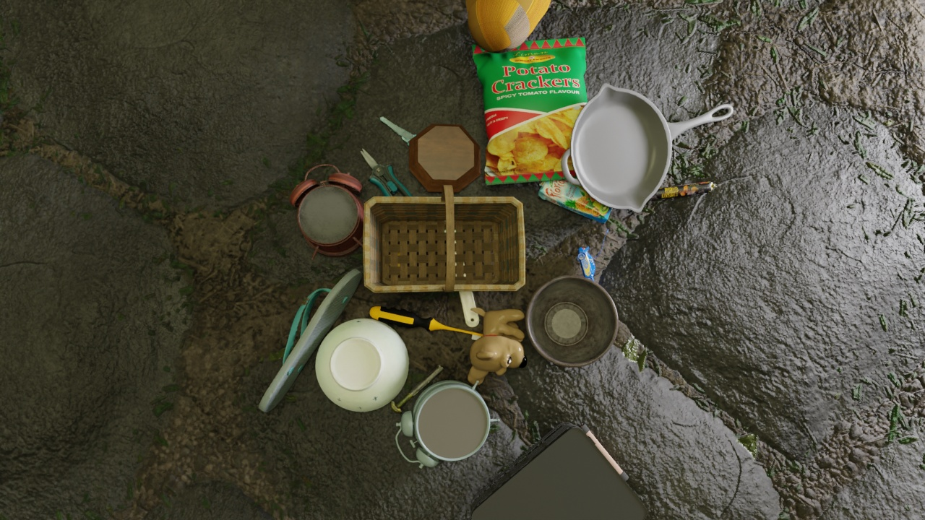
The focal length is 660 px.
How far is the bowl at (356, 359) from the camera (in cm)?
106.4
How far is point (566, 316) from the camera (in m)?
1.04
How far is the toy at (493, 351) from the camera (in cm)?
105.6
